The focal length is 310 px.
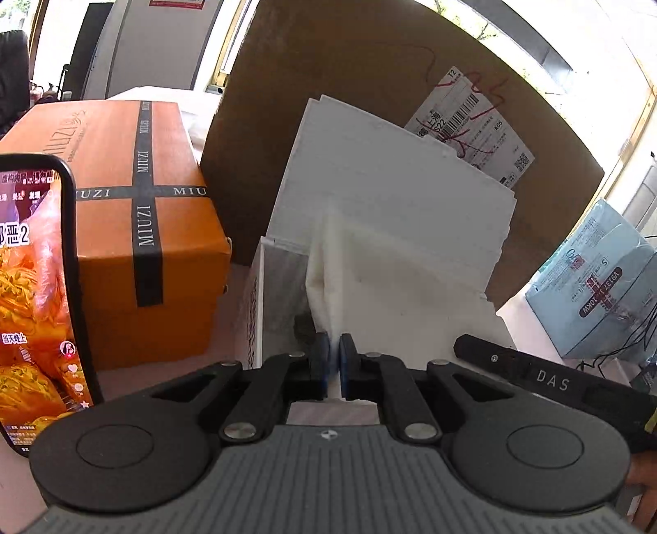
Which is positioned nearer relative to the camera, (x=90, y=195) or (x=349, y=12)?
(x=90, y=195)

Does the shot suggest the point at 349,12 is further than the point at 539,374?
Yes

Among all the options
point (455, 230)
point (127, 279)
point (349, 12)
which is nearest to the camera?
point (127, 279)

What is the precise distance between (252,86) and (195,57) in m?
1.378

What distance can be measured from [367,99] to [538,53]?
4.279 meters

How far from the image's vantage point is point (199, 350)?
0.208 m

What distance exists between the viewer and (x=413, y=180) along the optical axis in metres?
0.213

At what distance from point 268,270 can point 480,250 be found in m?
0.183

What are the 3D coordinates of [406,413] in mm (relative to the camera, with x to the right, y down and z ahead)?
(18, 34, 65)

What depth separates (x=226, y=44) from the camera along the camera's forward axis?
1340mm

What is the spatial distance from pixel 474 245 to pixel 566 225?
0.182 meters

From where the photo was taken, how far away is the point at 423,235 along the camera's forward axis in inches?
9.10

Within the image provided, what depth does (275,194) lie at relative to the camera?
254 millimetres

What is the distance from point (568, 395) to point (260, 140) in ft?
0.873

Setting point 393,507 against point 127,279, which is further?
point 127,279

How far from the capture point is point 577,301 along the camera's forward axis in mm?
444

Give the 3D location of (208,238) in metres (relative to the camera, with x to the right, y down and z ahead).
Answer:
(-0.065, -0.016, 0.156)

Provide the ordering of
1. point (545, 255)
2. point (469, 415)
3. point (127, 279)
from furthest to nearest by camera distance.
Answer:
point (545, 255) → point (127, 279) → point (469, 415)

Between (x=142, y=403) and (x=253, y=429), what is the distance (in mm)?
31

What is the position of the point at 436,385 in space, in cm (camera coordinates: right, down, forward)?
(3.3, 3.6, 8.6)

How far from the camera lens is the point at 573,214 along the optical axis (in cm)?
29.2

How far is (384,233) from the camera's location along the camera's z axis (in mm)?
221

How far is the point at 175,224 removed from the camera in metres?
0.154
